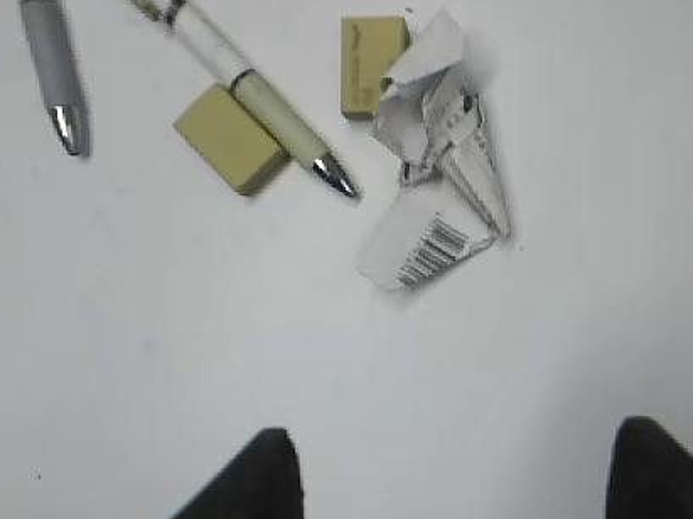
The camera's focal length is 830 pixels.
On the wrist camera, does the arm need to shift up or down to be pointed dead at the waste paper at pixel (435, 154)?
Up

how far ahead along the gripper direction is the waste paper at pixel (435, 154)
Approx. 16.3 cm

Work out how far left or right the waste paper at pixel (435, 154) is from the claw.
0.4 cm left

